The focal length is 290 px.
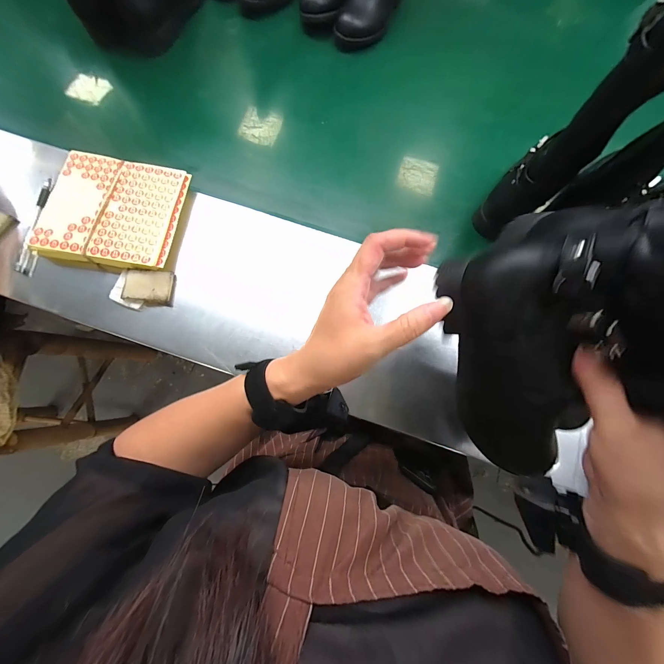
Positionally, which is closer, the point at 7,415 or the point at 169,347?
the point at 169,347

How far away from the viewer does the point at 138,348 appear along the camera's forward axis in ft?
3.276

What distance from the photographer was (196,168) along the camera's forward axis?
48.3cm

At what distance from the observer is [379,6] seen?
0.540m

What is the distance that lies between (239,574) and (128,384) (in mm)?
1221

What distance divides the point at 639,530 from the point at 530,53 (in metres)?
1.143

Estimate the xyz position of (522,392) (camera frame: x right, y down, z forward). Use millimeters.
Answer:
(151, 48, 230)

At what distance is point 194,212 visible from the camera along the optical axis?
460 mm

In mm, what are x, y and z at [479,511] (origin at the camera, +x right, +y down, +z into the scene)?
(271, 330, 532)

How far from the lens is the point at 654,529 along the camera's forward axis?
0.603 feet

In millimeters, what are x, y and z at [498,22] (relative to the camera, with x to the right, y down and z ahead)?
(456, -850, 796)

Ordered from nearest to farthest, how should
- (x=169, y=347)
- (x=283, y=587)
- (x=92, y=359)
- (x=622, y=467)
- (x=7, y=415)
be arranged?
(x=283, y=587) < (x=622, y=467) < (x=169, y=347) < (x=7, y=415) < (x=92, y=359)

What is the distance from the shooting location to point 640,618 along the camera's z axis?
206 mm

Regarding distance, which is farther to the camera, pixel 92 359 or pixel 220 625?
pixel 92 359

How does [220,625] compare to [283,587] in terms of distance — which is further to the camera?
[283,587]

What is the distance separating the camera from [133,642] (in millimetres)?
117

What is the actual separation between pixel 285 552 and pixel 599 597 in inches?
10.04

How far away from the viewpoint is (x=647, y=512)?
0.599 ft

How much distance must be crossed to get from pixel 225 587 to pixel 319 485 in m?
0.085

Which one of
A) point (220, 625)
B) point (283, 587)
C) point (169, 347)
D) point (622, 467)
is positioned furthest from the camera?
point (169, 347)

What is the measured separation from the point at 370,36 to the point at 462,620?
841mm

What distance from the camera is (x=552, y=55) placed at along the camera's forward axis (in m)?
0.782

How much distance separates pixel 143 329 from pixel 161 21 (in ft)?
1.868
